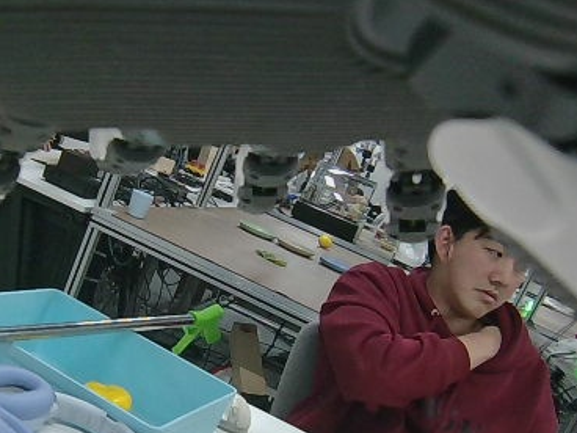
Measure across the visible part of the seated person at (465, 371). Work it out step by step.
Actual span: about 42.4 cm
Opposite edges: (335, 282), (555, 432)
Span in the image = sqrt((555 - 335)^2 + (432 - 282)^2) = 266 px
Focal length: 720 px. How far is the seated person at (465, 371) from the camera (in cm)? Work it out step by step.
Distance from the camera = focal length * actual span / span in the image = 720 * 42.4 / 266 = 114.8 cm
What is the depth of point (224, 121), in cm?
9.0
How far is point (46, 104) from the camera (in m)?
0.09
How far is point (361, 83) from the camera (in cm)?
8.1
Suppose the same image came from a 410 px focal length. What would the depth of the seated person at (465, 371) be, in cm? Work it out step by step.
Distance from the camera = focal length * actual span / span in the image = 410 * 42.4 / 266 = 65.4 cm
